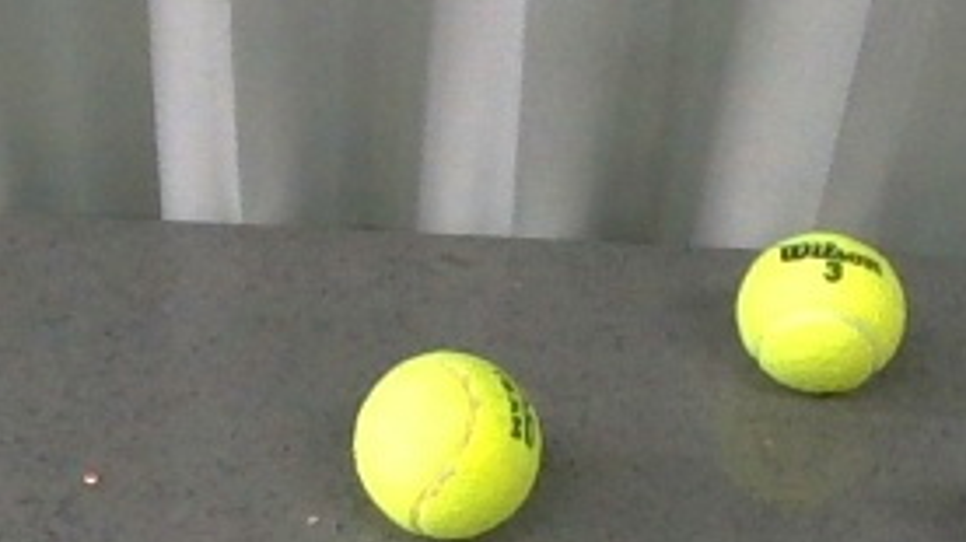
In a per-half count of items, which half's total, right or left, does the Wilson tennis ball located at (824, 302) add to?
Right
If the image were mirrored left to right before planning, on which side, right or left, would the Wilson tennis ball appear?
Left
